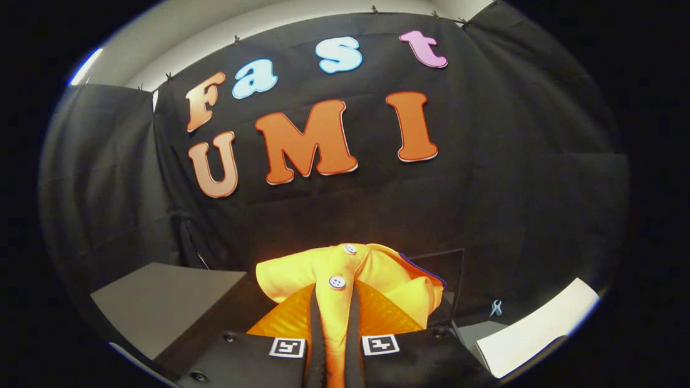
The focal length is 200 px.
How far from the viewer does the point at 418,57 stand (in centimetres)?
66.4

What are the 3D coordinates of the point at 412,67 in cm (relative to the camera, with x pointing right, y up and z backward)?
(30.4, 63.5, -67.4)

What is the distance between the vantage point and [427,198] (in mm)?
751

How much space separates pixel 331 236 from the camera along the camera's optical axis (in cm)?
80.2

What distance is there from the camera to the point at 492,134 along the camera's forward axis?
68.8 centimetres

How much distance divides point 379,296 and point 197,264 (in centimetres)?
119.4

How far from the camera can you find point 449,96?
684 millimetres

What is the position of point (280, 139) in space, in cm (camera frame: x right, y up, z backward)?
(-25.7, 25.0, -75.3)

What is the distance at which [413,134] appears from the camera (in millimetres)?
718

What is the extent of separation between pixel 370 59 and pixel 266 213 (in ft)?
2.955

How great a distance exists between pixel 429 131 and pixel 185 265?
4.754 ft

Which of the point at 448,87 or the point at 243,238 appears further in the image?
the point at 243,238

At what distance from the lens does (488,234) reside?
751 mm

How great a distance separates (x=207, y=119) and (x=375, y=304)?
1.068 meters

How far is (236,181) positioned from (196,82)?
763 mm

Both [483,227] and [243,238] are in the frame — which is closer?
[483,227]

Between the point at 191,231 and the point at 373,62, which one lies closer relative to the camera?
the point at 373,62

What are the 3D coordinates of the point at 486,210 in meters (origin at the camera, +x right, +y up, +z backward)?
(0.636, -0.083, -0.738)

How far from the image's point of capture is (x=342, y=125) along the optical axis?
731mm

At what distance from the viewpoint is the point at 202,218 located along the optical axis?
34.30 inches

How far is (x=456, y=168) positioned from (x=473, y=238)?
0.376 m
